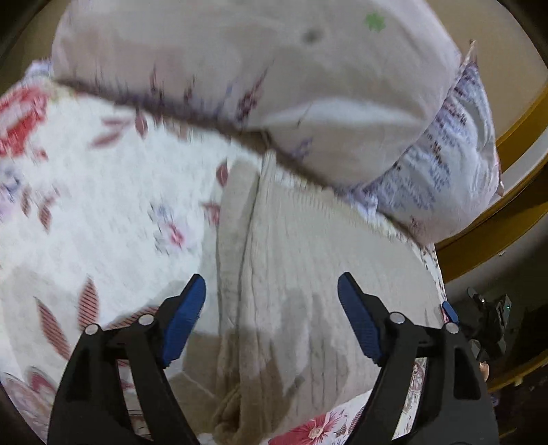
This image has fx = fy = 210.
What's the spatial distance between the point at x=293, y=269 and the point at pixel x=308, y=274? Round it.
2 cm
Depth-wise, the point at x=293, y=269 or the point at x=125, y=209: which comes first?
the point at x=125, y=209
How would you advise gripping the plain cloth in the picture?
Pinch a raised fold of the cloth gently between the fingers and lift it slowly.
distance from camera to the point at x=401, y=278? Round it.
31 cm
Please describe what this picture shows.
A plain beige-grey cloth lies folded on floral-patterned fabric between two dark gripper fingers, with bunched floral fabric behind it.
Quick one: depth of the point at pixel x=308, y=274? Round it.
19 cm
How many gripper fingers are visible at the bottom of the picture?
Two gripper fingers are visible.
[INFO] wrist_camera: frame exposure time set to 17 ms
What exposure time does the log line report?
17 ms
